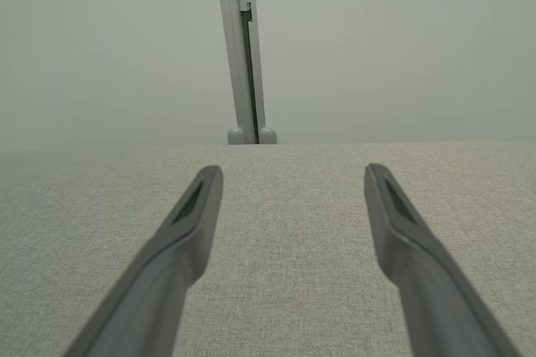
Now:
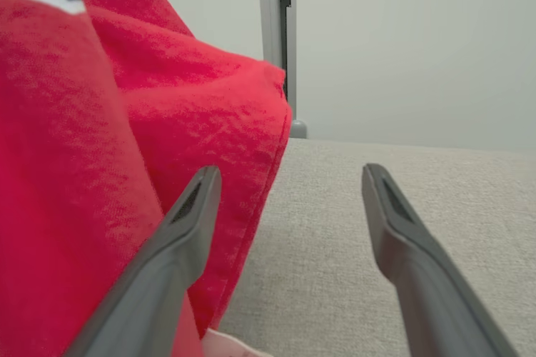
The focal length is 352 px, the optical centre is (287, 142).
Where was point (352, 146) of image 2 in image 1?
[319, 147]
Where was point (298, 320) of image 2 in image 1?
[277, 298]
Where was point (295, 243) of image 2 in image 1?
[270, 235]
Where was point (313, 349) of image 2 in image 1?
[291, 320]
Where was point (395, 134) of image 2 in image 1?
[360, 134]
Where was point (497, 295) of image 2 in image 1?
hidden
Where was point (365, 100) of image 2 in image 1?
[329, 104]
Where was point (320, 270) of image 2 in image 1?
[294, 255]
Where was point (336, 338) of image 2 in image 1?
[310, 309]
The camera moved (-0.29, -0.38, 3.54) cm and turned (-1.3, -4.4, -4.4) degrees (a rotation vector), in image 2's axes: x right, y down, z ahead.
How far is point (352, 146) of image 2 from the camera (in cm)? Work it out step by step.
Same point in image 1: (319, 147)
Lens distortion: small
Corrected for the turn = (319, 147) rotated by (1.3, 4.4, 4.4) degrees = (346, 143)
Parallax in x = 346 - 352 = -6 px, too small to triangulate
Depth ~ 41.3 cm
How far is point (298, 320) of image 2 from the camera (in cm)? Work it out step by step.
Same point in image 1: (277, 298)
Lens distortion: small
Corrected for the turn = (277, 298) rotated by (1.3, 4.4, 4.4) degrees = (292, 288)
Parallax in y = 288 - 320 = -32 px
Pixels from centre = 288 - 142 = 146 px
Depth = (focal length * move down - pixels from centre * move ahead) / parallax = (352 * (-0.38) - 146 * 3.54) / (-32) = (-133.76 - 516.84) / (-32) = -650.6 / (-32) = 20.3 cm
